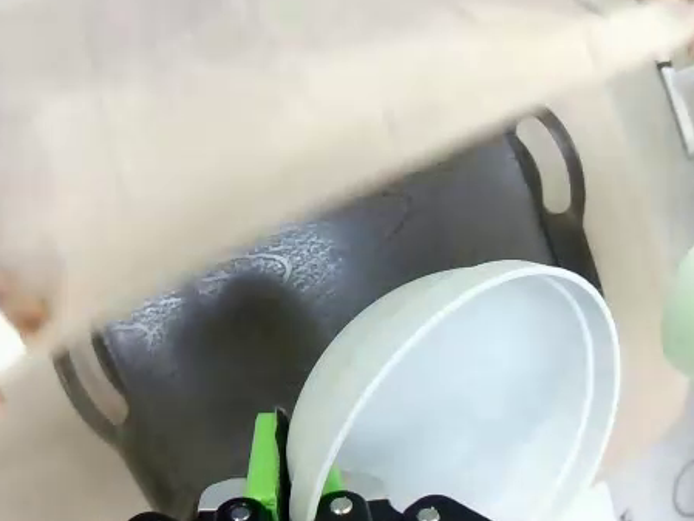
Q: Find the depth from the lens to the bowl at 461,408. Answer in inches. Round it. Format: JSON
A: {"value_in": 6}
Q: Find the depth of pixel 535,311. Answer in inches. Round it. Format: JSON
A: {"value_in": 6}
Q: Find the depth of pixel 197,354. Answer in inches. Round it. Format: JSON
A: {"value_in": 15}
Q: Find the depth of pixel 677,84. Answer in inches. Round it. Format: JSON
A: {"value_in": 64}
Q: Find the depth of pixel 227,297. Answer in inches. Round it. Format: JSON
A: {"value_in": 15}
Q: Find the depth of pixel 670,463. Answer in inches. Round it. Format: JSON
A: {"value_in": 65}
